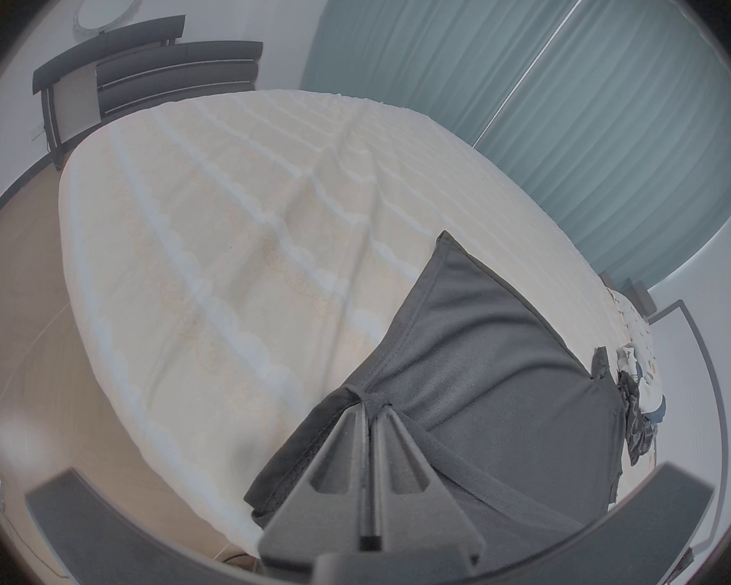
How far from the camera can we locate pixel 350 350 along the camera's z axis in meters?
0.142

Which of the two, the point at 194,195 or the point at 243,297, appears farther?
the point at 194,195

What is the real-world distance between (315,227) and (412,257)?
0.102 metres

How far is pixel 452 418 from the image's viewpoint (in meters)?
0.134

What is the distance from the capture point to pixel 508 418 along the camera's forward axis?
0.151 meters

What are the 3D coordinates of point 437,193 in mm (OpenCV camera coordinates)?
(124, -173, 344)

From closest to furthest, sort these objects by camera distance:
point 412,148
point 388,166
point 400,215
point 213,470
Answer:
point 213,470 < point 400,215 < point 388,166 < point 412,148

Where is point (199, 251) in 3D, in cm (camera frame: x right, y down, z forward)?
(-12.3, -3.1, 13.4)

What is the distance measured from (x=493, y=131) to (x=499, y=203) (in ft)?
3.614

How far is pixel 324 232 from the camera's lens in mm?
191

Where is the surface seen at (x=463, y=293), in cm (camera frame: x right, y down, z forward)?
(10.1, 0.0, 21.0)

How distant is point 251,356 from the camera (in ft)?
0.380

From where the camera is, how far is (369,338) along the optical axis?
0.499 ft

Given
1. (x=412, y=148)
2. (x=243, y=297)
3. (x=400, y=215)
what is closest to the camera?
(x=243, y=297)

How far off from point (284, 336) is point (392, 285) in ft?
0.329

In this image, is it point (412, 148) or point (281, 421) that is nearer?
point (281, 421)

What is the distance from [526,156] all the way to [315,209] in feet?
5.254

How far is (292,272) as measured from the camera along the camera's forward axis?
0.157 meters

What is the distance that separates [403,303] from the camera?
180 millimetres

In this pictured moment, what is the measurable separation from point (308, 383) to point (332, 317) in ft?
0.157

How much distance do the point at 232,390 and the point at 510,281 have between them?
0.352m

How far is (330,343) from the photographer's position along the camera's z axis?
13.9cm

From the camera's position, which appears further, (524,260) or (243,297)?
(524,260)
